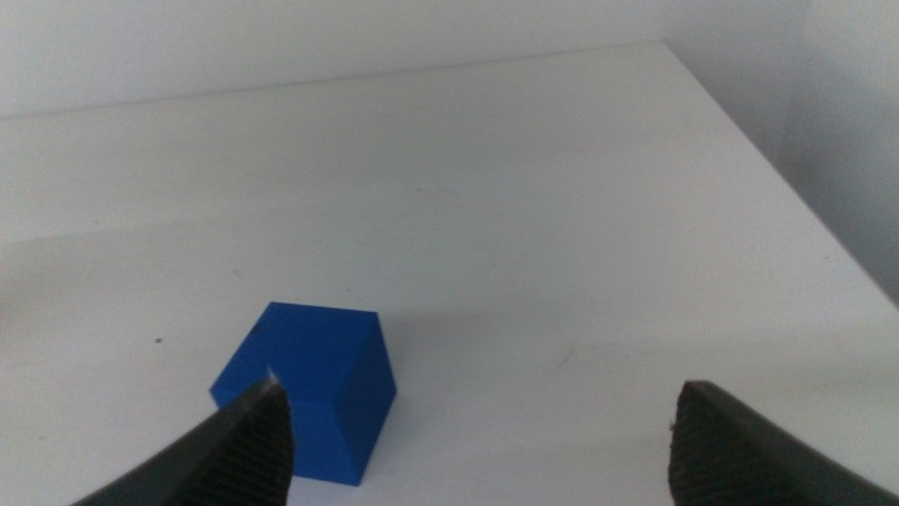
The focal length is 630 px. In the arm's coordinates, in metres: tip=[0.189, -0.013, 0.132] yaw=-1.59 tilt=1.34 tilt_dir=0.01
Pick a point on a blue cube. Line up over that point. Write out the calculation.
Blue cube: pixel (313, 345)
Where the gripper would land: below the picture
Offset right in the picture ≈ -0.066 m
Offset up in the picture ≈ 0.104 m
Picture right, in the arm's axes = (cos(yaw), sin(yaw)) = (cos(-1.59), sin(-1.59)) = (-0.019, -1.000)
Picture up, in the arm's axes = (-sin(yaw), cos(yaw)) = (1.000, -0.019)
Move = offset right · picture right + offset up · picture up = -0.066 · (-0.019, -1.000) + 0.104 · (1.000, -0.019) = (0.105, 0.064) m
Goal = tip + move = (0.189, -0.013) + (0.105, 0.064) = (0.294, 0.051) m
Distance to move = √(0.105² + 0.064²) = 0.123 m
Already lined up (within 0.02 m)? 0.123 ≥ 0.02, so no
